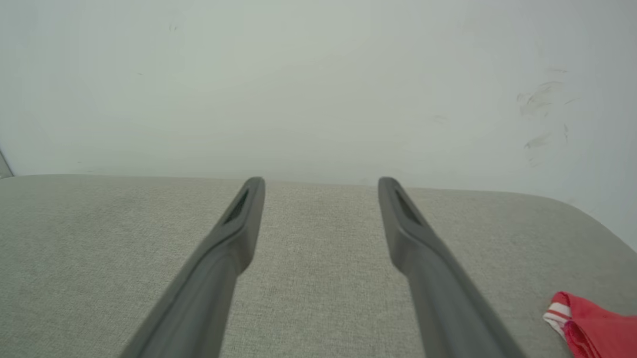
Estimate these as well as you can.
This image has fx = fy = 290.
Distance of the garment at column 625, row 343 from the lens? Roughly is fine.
Along the camera's viewing axis, the garment at column 625, row 343 is 20 cm out.
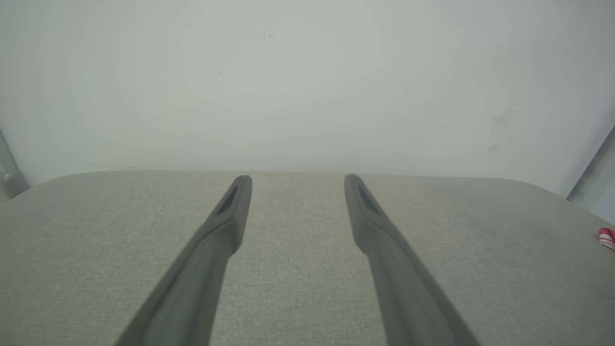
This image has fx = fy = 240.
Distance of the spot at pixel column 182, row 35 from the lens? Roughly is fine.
Along the camera's viewing axis, the spot at pixel column 182, row 35 is 51 cm out.
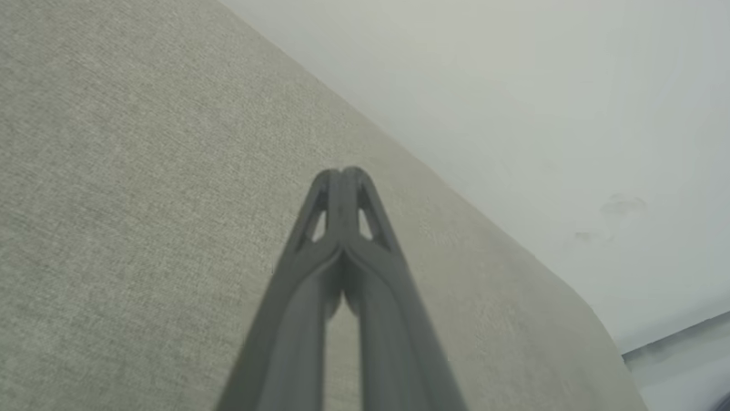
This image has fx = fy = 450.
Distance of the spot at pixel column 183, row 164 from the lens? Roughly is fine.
Along the camera's viewing axis, the spot at pixel column 183, row 164 is 23 cm out.
